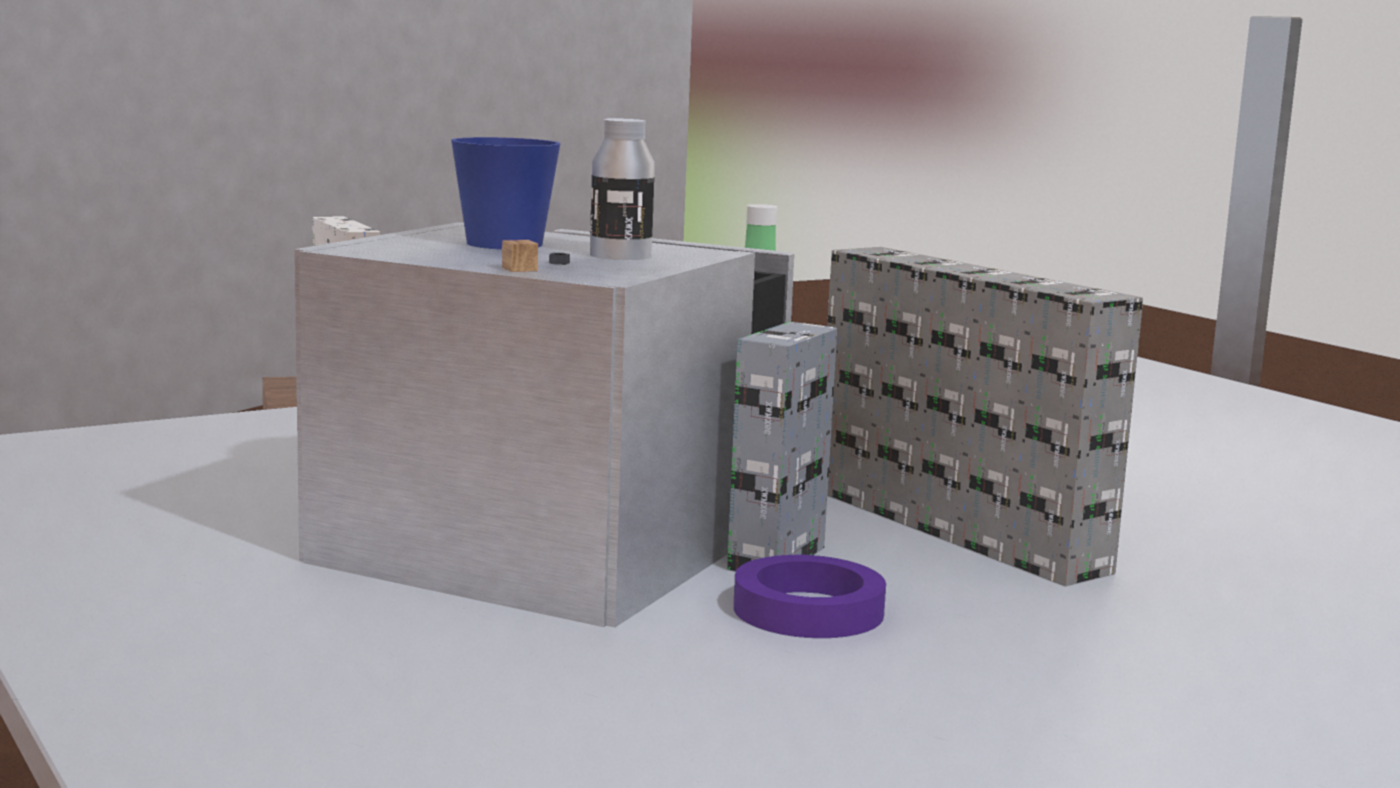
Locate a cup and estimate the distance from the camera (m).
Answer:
(504, 188), 1.207 m

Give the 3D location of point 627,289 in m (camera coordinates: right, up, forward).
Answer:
(-0.047, 0.068, 1.074)

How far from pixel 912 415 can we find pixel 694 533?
0.788 feet

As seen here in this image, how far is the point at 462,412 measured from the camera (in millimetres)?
1140

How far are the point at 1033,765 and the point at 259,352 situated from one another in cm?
380.9

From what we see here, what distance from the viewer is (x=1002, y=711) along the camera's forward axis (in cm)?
101.0

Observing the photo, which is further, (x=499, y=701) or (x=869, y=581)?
(x=869, y=581)

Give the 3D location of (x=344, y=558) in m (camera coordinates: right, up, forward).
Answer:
(-0.261, -0.121, 1.209)

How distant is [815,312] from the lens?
6310 millimetres

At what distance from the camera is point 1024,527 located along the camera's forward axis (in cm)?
127.0

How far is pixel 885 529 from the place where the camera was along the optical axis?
1.367 metres

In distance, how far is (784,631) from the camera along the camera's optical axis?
1121 millimetres

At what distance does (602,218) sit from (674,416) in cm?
15.5

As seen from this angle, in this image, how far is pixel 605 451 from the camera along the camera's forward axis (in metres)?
1.096

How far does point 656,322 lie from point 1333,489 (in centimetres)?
76.9

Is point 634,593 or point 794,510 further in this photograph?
point 794,510

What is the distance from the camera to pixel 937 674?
1064 millimetres

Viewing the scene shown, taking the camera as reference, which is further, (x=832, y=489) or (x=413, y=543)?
(x=832, y=489)
